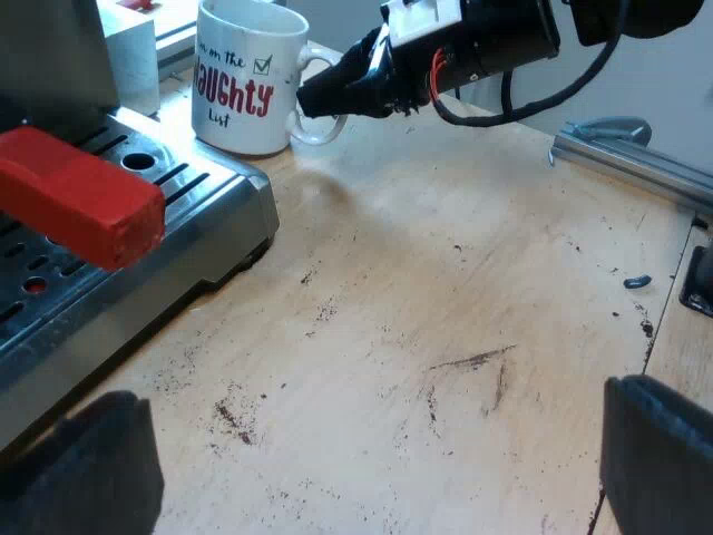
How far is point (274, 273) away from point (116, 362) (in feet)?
0.380

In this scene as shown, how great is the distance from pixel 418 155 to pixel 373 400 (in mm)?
271

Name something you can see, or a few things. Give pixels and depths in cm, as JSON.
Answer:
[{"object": "metal rail", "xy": [636, 162], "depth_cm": 58.9}, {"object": "wooden table", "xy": [446, 301], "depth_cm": 44.6}, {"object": "mug", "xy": [240, 78], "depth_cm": 48.1}, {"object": "espresso machine", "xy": [211, 213], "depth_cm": 38.8}]

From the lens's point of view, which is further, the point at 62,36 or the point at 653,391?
the point at 62,36

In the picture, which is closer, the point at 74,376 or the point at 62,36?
the point at 74,376

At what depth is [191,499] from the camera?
31.6 centimetres

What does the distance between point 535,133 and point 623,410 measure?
0.569m

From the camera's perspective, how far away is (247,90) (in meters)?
0.488

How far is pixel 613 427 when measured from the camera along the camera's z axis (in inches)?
4.53

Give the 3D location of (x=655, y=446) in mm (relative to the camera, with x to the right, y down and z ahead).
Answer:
(42, 24, 100)

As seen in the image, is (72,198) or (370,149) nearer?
(72,198)

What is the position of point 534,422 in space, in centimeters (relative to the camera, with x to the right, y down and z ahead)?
(9.5, 7.8, 38.2)

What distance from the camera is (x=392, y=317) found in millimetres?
427

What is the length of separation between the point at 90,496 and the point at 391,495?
0.255 m

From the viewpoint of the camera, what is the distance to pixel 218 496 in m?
0.319

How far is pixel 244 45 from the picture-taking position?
465mm

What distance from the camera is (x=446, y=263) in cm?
47.6

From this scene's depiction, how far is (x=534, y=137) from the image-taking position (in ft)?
2.085
